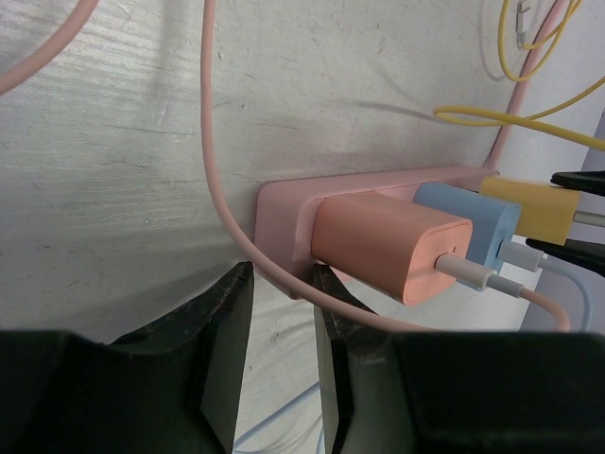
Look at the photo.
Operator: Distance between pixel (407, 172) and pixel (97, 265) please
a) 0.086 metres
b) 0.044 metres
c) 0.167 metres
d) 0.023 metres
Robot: c
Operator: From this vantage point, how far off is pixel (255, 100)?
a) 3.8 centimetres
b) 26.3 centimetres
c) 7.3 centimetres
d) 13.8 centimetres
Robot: d
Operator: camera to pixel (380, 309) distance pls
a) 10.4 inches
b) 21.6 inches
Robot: a
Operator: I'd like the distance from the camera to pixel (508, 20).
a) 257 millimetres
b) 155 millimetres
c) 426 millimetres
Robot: a
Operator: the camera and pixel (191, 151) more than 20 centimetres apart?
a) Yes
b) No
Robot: b
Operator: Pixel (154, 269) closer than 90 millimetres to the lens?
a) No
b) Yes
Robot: a
